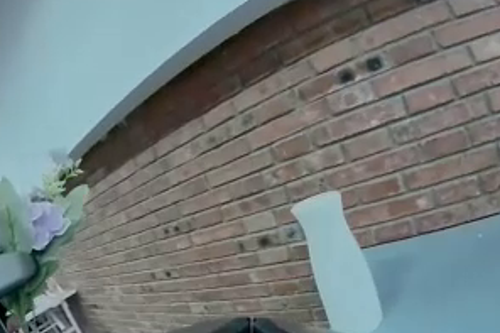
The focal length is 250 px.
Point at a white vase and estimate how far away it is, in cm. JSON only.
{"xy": [338, 256], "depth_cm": 36.6}
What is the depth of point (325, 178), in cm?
65.8
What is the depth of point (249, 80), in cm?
67.2
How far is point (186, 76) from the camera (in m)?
0.749
